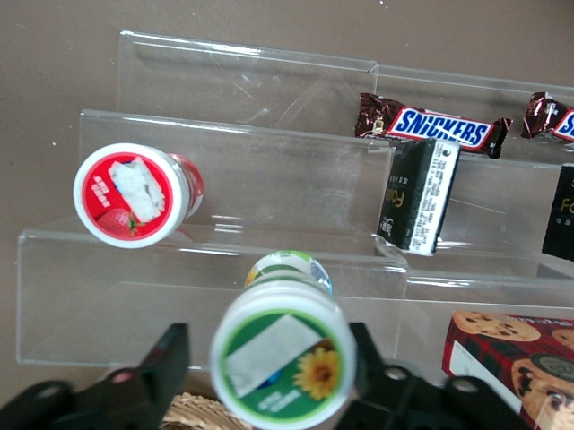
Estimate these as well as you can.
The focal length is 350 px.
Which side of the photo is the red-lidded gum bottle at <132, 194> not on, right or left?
right
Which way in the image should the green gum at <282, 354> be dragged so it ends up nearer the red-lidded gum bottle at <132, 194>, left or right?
left
